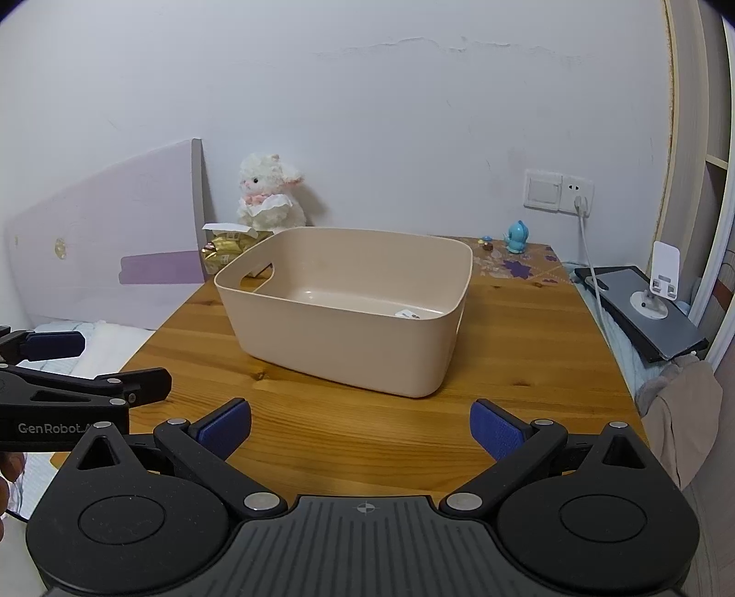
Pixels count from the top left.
Which one is farther, camera-wise: the small blue figurine at [517, 237] or the beige plastic basket at [330, 340]? -> the small blue figurine
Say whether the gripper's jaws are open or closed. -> The gripper's jaws are open.
Tell me the distance between the camera and the gold tissue pack at [225, 250]. I need it in cm. -> approx. 65.9 cm
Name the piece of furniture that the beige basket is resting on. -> A wooden table
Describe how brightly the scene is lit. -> Brightly and fairly evenly lit
I need to know which is nearer the camera, the wall socket at [581, 198] or the white phone stand at [652, 312]. -> the white phone stand
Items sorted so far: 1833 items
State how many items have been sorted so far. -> So far, 1833 items have been sorted.
